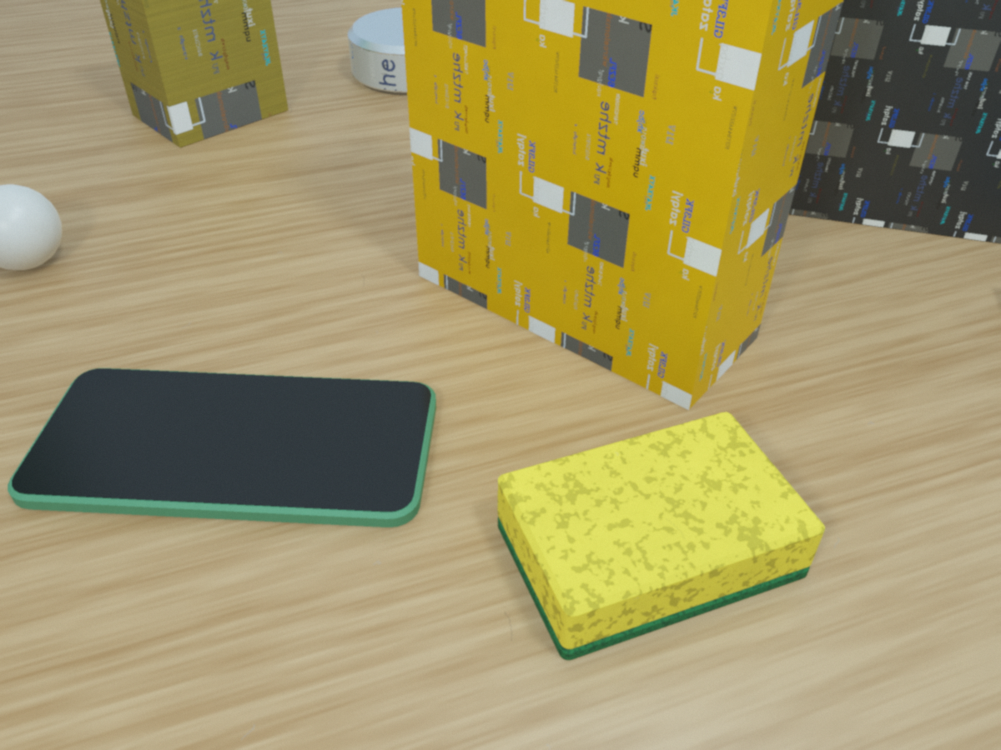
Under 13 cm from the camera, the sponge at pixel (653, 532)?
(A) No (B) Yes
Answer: A
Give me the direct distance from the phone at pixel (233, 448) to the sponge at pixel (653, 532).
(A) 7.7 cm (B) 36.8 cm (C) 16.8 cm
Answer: C
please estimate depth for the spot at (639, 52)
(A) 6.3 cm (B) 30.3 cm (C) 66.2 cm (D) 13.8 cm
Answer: B
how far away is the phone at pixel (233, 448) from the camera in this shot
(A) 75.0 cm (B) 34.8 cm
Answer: B
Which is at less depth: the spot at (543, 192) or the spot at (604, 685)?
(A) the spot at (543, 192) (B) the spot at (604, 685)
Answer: B
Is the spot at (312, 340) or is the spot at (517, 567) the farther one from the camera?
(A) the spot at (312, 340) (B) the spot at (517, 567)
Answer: A
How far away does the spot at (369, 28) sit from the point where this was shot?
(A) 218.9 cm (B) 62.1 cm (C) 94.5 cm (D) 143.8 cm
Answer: B
